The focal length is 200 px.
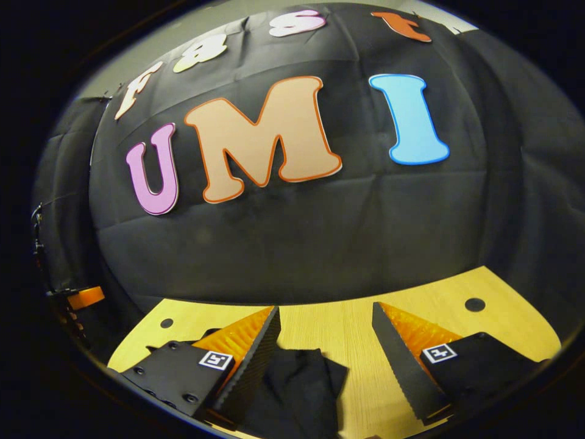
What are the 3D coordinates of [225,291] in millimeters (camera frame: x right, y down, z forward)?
(-210, 242, 554)

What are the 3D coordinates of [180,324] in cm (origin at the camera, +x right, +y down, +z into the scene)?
(-35.8, 34.2, 46.1)

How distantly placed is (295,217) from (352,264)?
0.610 ft

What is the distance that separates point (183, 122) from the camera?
16.99 inches

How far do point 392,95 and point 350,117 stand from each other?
0.125 m

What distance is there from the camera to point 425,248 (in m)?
0.410

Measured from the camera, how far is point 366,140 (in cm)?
38.0

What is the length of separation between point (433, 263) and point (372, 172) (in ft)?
1.014

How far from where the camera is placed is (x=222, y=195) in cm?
47.5

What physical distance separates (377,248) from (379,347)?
0.256m

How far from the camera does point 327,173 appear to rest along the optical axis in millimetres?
418

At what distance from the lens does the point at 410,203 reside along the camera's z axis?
39.5cm

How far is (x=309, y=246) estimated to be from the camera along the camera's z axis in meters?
0.468

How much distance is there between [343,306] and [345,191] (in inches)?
12.25

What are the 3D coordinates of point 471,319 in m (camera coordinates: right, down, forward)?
(0.358, 0.222, 0.230)

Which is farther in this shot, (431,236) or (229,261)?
(229,261)

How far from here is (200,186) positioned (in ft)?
1.568

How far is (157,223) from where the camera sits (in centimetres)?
54.0

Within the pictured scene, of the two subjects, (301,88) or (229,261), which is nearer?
(301,88)

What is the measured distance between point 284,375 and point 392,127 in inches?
23.37
